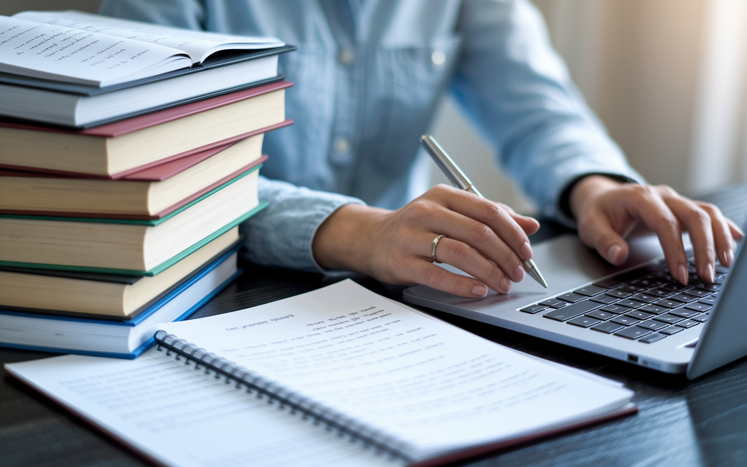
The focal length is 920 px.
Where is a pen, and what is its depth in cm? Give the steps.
Pixel: (467, 187)
Opposite edges: (423, 135), (546, 287)
Span in the image = √((546 − 423)² + (287 − 135)²) = 196 px
Actual span ≈ 14.6 cm
Depth = focal length × actual span ÷ span in the image = 920 × 14.6 ÷ 196 = 68.5 cm
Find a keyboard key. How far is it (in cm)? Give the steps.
Pixel: (572, 311)
Opposite edges: (544, 317), (600, 305)
Span in the image = √((600 − 544)² + (317 − 305)²) = 57 px
Actual span ≈ 3.7 cm
Depth = focal length × actual span ÷ span in the image = 920 × 3.7 ÷ 57 = 59.7 cm
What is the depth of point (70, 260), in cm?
54.4
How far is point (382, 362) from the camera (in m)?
0.513
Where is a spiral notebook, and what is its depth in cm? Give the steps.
Pixel: (323, 387)
Opposite edges: (10, 374), (628, 392)
Span in the image = √((628 − 10)² + (392 − 374)²) = 618 px
Actual span ≈ 33.0 cm
Depth = focal length × actual span ÷ span in the image = 920 × 33.0 ÷ 618 = 49.1 cm
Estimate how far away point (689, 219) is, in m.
0.689
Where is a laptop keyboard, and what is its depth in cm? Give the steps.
Pixel: (635, 303)
Opposite edges: (522, 311), (716, 296)
Span in the image = √((716 − 522)² + (311 − 296)²) = 195 px
Actual span ≈ 12.7 cm
Depth = focal length × actual span ÷ span in the image = 920 × 12.7 ÷ 195 = 59.9 cm
